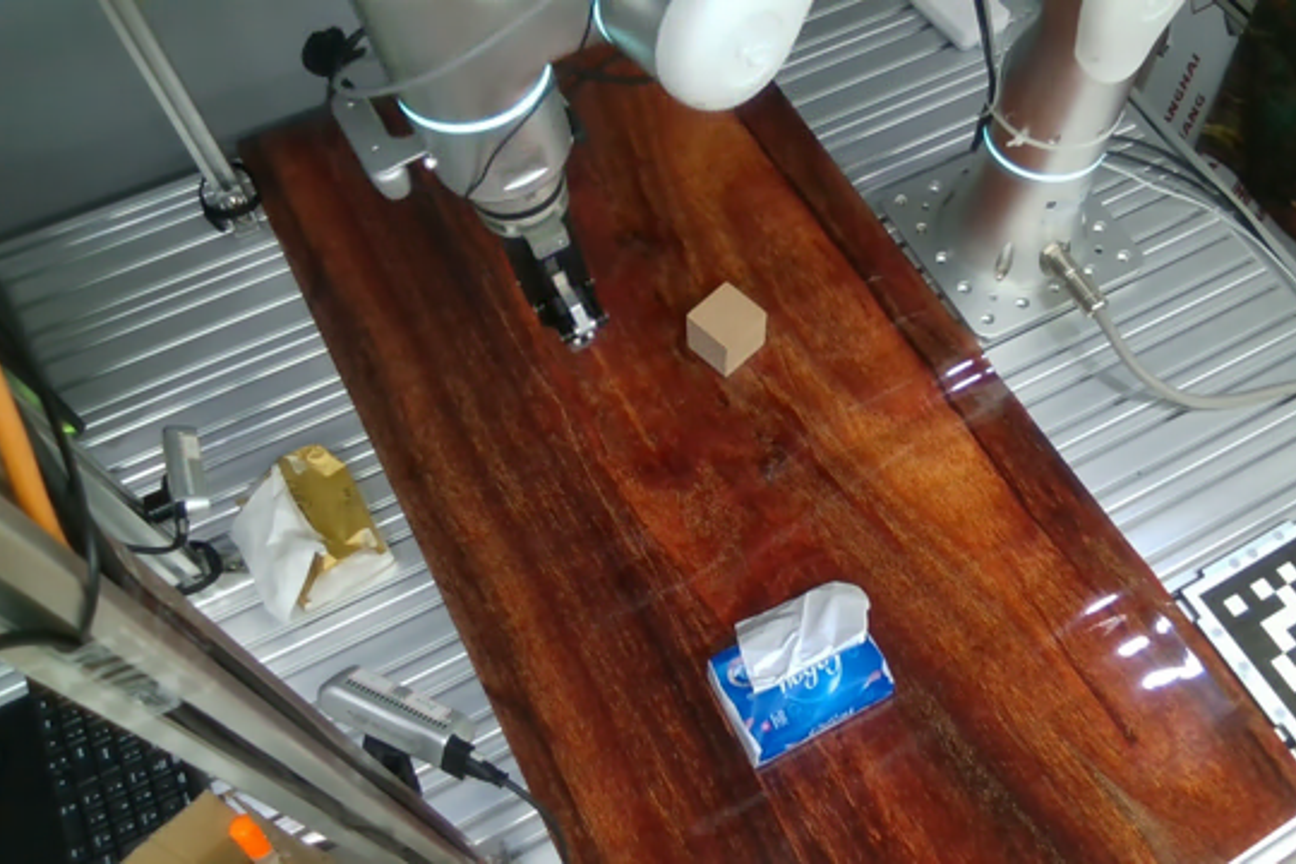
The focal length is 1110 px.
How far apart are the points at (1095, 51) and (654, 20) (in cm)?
47.6
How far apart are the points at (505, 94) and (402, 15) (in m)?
0.082
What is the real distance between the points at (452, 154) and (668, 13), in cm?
19.3
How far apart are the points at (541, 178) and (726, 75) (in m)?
0.177
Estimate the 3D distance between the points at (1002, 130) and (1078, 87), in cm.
10.4
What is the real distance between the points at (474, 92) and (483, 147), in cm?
4.7
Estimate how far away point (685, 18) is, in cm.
60.3
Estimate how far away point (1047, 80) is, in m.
0.988
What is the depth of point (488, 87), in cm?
66.8
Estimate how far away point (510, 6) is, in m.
0.631
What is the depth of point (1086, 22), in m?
0.905
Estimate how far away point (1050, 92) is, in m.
0.996
